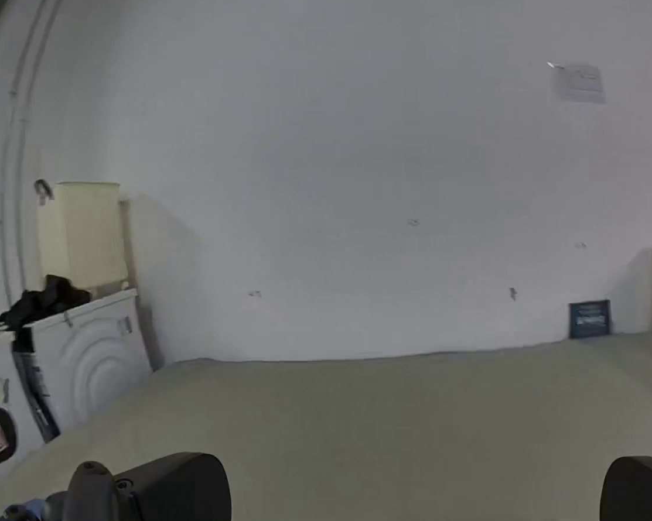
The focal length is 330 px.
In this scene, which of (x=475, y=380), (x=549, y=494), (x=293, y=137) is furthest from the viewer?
(x=293, y=137)

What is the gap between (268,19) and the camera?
124.0cm

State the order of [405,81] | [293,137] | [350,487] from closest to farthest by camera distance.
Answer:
[350,487], [405,81], [293,137]

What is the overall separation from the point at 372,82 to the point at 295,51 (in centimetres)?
36.7

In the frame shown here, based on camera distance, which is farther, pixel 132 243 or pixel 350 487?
pixel 132 243

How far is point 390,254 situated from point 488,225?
359 millimetres

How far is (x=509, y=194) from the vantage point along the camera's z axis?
1004 millimetres

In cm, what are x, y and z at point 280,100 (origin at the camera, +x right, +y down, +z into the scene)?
(-20.8, -62.5, 123.9)

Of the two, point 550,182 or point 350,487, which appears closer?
point 350,487

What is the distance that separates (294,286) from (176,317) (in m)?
0.650

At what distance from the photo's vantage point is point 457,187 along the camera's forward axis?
3.476ft

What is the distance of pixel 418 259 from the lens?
3.680 feet

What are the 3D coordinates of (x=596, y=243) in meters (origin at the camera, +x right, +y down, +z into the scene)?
(0.944, -0.085, 0.910)

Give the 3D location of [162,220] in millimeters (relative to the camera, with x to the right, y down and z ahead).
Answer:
(-769, -192, 1466)

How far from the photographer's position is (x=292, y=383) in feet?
3.379

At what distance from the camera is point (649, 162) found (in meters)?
0.801

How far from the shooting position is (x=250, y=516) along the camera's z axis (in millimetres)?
456

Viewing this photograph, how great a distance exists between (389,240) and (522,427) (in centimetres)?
75.8

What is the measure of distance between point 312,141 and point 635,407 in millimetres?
1289

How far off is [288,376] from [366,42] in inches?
49.03

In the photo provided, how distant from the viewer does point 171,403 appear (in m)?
0.969

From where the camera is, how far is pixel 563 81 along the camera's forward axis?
0.895 meters
